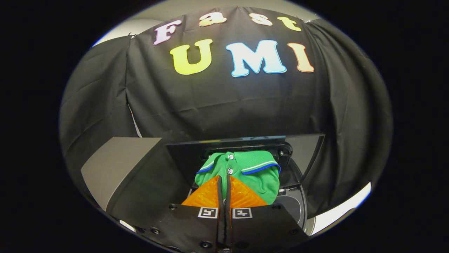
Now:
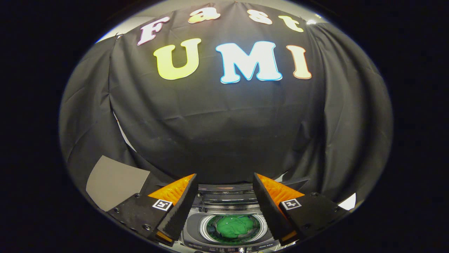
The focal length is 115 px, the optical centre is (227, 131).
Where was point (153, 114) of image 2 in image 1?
[168, 106]
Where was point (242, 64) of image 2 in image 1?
[250, 60]
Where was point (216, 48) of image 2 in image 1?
[226, 47]
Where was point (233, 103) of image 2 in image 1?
[243, 94]
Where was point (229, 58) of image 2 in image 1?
[238, 55]
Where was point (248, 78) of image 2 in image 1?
[256, 71]
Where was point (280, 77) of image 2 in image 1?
[284, 69]
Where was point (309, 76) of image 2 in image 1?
[312, 69]
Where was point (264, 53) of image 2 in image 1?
[268, 50]
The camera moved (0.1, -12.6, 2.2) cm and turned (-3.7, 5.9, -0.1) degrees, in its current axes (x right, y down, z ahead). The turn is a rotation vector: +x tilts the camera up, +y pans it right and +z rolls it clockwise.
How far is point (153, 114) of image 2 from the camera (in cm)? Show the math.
In image 1: (168, 106)
Lens distortion: too large to triangulate
Estimated depth ≈ 68.6 cm
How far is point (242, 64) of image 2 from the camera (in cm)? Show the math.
In image 1: (250, 60)
Lens distortion: too large to triangulate
Estimated depth ≈ 54.5 cm
